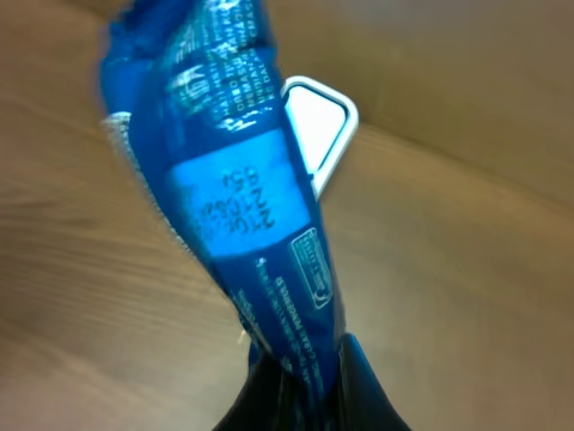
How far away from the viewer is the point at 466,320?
402 millimetres

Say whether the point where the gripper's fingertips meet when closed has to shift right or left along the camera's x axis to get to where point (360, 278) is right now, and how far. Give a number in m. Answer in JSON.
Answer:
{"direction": "right", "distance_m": 0.074}

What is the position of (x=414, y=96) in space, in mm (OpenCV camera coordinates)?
(150, -139, 444)

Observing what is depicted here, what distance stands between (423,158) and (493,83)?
4.72 inches

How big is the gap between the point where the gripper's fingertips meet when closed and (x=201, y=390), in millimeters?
312

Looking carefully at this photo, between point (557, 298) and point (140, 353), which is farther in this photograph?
point (557, 298)

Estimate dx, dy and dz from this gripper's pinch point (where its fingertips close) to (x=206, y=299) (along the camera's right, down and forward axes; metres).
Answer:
(-0.087, 0.051, 0.307)

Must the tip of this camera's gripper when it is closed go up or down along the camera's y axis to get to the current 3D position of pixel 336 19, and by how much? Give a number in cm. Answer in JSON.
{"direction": "up", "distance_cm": 24.3}

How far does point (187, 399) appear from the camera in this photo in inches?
14.30

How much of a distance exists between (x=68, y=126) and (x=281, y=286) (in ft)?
1.650

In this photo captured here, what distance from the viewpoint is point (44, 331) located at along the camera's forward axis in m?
0.383

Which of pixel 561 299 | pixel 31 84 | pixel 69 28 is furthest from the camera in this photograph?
pixel 69 28

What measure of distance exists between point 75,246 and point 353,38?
1.212 feet

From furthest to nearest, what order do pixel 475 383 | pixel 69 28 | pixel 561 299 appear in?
1. pixel 69 28
2. pixel 561 299
3. pixel 475 383

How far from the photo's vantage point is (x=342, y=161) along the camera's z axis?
478mm

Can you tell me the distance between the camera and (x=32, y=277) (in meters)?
0.404

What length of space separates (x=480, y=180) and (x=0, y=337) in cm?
54.7

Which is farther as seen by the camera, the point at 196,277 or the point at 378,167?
the point at 378,167

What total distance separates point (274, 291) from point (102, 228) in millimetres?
410

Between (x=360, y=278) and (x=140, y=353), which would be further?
(x=360, y=278)

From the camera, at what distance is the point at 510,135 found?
43.6 centimetres

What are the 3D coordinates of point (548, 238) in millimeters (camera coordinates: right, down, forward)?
(317, 28, 447)

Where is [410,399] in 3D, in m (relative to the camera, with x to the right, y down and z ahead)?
(0.121, 0.179, 0.369)

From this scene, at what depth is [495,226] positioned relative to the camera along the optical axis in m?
0.450

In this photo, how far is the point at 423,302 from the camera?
40.9 centimetres

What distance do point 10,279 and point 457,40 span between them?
51.4 cm

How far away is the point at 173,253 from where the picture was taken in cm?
42.1
